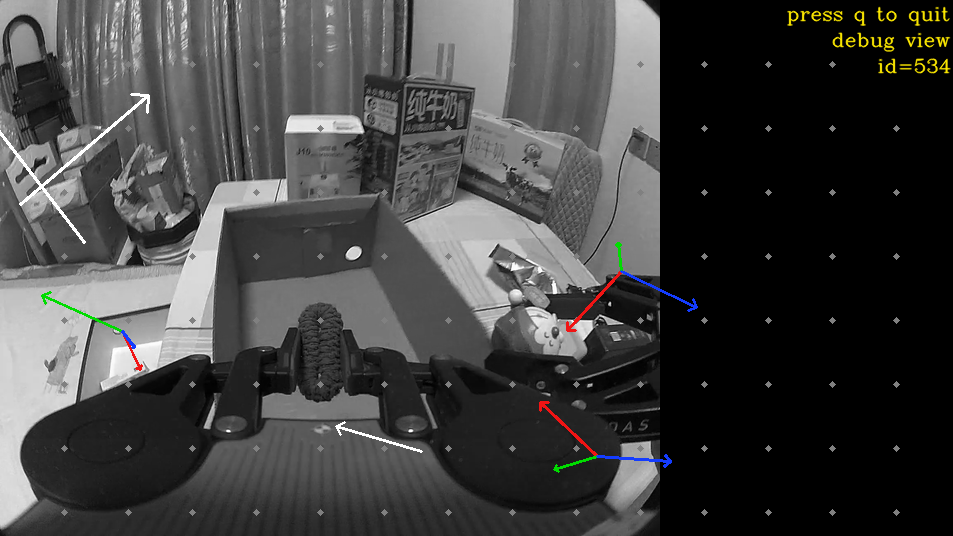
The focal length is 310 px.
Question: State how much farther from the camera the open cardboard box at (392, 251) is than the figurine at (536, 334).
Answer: 26.5 cm

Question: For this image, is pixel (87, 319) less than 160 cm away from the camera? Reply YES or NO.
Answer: YES

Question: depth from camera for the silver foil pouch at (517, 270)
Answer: 42.7 cm

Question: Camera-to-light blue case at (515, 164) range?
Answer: 60.0 cm

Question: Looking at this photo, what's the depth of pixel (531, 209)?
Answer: 61.8 cm

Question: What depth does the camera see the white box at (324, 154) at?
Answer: 50.7 cm

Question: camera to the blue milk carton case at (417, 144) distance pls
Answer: 49.4 cm

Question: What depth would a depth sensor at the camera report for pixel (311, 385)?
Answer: 11.6 cm

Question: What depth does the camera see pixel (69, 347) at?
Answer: 62.1 cm

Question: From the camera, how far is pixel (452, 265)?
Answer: 49.8 cm

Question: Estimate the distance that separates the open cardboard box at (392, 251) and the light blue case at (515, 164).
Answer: 46.9 cm

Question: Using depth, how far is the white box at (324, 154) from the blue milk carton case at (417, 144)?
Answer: 16.4 cm

